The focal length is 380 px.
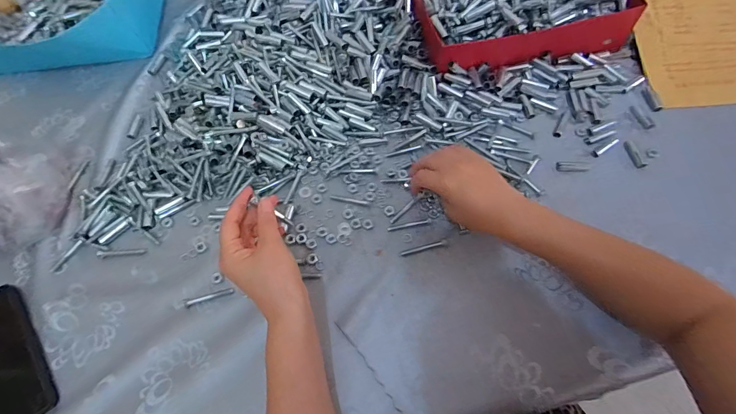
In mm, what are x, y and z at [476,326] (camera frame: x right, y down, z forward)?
(123, 136, 427)

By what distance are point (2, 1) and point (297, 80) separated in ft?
1.92

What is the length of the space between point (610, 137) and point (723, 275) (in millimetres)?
210

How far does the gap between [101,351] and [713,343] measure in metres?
0.62

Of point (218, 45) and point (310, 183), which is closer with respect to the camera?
point (310, 183)

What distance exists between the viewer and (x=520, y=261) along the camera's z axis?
0.45m

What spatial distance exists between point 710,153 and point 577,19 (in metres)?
0.26

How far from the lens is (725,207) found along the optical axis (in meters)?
0.48

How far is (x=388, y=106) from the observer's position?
1.790ft

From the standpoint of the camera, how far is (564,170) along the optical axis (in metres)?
0.50

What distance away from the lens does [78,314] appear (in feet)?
1.47

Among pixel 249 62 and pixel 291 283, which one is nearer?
pixel 291 283

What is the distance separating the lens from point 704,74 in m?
0.57

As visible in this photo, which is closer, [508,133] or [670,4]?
[508,133]

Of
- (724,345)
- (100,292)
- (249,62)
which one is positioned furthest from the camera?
(249,62)

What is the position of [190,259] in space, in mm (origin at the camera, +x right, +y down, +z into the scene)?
(-219, 65, 468)

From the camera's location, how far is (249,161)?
49.6 cm

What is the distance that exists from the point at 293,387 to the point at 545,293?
0.29 metres

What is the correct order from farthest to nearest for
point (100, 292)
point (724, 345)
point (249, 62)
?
point (249, 62)
point (100, 292)
point (724, 345)

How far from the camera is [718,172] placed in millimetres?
502

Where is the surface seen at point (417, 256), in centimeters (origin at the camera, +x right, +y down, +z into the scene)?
(6.1, 6.0, 45.9)

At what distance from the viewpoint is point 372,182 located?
19.84 inches

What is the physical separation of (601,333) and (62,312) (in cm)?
61.5
